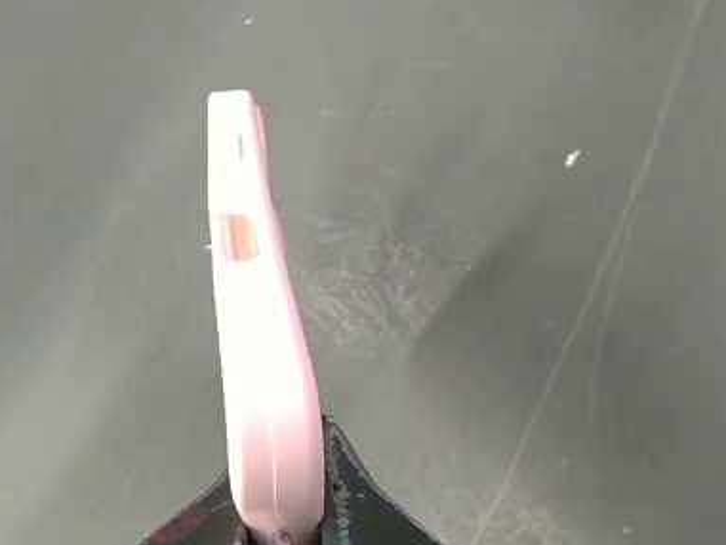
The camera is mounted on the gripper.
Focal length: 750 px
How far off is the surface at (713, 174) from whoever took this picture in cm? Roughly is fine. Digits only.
25
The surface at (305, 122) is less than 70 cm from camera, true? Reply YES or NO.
YES
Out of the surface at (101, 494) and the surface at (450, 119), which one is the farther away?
surface at (101, 494)
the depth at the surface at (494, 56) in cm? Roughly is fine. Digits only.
29
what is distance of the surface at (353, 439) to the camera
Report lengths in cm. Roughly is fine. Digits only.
29
